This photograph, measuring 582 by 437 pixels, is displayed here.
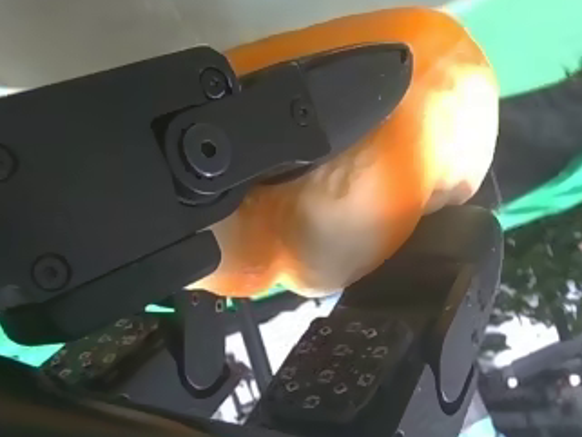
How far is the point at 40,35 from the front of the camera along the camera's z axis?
202 mm

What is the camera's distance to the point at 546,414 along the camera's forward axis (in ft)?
20.115

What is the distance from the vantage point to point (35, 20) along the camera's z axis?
0.662 ft

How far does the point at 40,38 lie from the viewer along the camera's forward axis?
0.202 meters

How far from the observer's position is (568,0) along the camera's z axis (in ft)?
1.758

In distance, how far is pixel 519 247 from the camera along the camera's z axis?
4.396 metres

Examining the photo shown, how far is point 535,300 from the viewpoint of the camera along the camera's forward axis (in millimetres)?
4439
